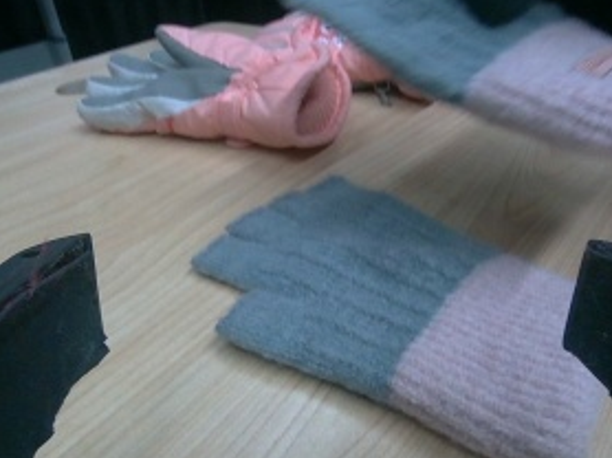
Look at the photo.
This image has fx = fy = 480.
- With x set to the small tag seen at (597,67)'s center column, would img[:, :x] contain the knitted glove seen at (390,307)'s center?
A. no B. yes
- B
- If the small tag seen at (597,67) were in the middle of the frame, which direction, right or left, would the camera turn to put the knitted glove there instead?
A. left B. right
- A
